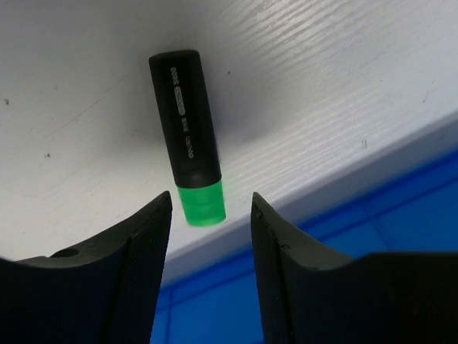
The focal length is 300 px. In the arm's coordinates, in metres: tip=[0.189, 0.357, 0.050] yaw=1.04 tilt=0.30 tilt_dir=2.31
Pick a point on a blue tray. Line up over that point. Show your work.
Blue tray: pixel (407, 228)
Where the gripper would land: (208, 171)
Offset right in the image ≈ 0.113 m
Offset up in the image ≈ -0.029 m
Image right, in the arm's axes = (cos(yaw), sin(yaw)) = (cos(1.04), sin(1.04)) = (0.506, 0.862)
Image up, in the arm's axes = (-sin(yaw), cos(yaw)) = (-0.862, 0.506)
Move = offset right × image right + offset up × image up = 0.113 × (0.506, 0.862) + (-0.029) × (-0.862, 0.506) = (0.082, 0.083) m
Goal = tip + move = (0.189, 0.357) + (0.082, 0.083) = (0.271, 0.440) m
Length of the move = √(0.082² + 0.083²) = 0.117 m
Lined up already (within 0.02 m)? 0.117 ≥ 0.02, so no
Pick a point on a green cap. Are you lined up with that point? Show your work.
Green cap: pixel (200, 205)
Where the gripper would land: (208, 171)
Offset right in the image ≈ -0.005 m
Offset up in the image ≈ -0.025 m
Image right, in the arm's axes = (cos(yaw), sin(yaw)) = (cos(1.04), sin(1.04)) = (0.506, 0.862)
Image up, in the arm's axes = (-sin(yaw), cos(yaw)) = (-0.862, 0.506)
Move = offset right × image right + offset up × image up = -0.005 × (0.506, 0.862) + (-0.025) × (-0.862, 0.506) = (0.019, -0.017) m
Goal = tip + move = (0.189, 0.357) + (0.019, -0.017) = (0.208, 0.340) m
Length of the move = √(0.019² + (-0.017)²) = 0.025 m
Lined up (within 0.02 m)? 0.025 ≥ 0.02, so no
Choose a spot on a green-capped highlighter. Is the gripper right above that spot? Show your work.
Green-capped highlighter: pixel (184, 128)
Where the gripper would land: (208, 171)
Offset right in the image ≈ -0.011 m
Offset up in the image ≈ 0.026 m
Image right, in the arm's axes = (cos(yaw), sin(yaw)) = (cos(1.04), sin(1.04)) = (0.506, 0.862)
Image up, in the arm's axes = (-sin(yaw), cos(yaw)) = (-0.862, 0.506)
Move = offset right × image right + offset up × image up = -0.011 × (0.506, 0.862) + 0.026 × (-0.862, 0.506) = (-0.028, 0.004) m
Goal = tip + move = (0.189, 0.357) + (-0.028, 0.004) = (0.161, 0.361) m
Length of the move = √((-0.028)² + 0.004²) = 0.028 m
Lined up (within 0.02 m)? 0.028 ≥ 0.02, so no
